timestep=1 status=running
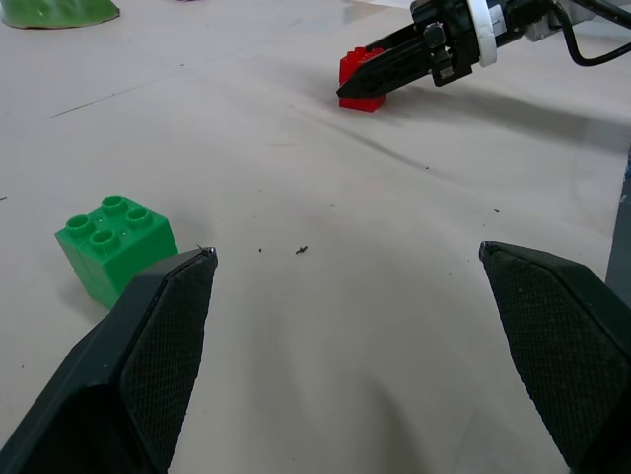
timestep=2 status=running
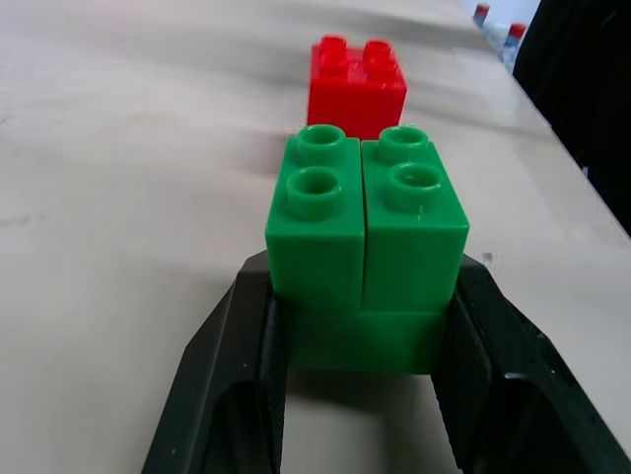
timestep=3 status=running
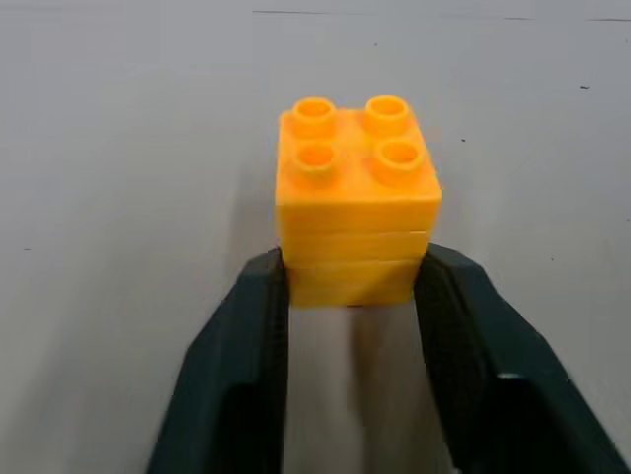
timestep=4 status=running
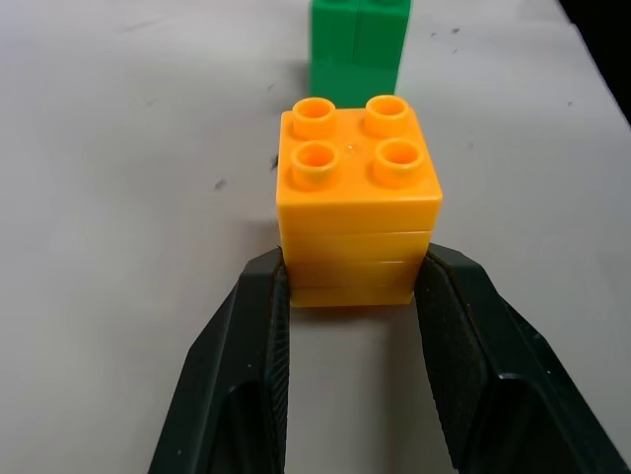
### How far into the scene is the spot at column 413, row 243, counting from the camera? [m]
0.085

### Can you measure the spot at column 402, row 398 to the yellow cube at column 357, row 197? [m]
0.045

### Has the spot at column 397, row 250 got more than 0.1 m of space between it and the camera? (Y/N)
N

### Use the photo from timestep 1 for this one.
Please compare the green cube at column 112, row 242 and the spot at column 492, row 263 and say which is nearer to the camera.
spot at column 492, row 263

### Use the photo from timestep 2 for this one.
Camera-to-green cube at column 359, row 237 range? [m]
0.064

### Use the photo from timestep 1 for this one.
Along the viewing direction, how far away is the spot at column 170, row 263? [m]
0.085

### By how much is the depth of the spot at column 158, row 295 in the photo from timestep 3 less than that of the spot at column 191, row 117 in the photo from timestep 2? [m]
0.063

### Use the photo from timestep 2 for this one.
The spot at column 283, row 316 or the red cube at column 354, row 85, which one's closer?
spot at column 283, row 316

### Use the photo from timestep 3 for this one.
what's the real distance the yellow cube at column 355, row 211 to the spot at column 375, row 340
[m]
0.033

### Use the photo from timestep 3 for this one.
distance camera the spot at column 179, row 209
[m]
0.120

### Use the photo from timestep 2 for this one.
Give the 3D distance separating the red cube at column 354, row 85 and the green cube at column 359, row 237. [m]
0.073

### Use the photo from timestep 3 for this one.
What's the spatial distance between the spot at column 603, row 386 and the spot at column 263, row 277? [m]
0.079

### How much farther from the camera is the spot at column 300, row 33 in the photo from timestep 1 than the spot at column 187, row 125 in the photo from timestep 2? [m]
0.351

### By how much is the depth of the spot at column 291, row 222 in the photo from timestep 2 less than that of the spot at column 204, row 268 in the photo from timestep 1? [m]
0.025

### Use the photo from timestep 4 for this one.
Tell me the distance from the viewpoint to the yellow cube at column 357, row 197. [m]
0.077

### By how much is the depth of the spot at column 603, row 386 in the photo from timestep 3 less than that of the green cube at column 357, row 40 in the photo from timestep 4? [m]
0.035

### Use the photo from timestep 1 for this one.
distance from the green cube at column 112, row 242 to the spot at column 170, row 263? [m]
0.074

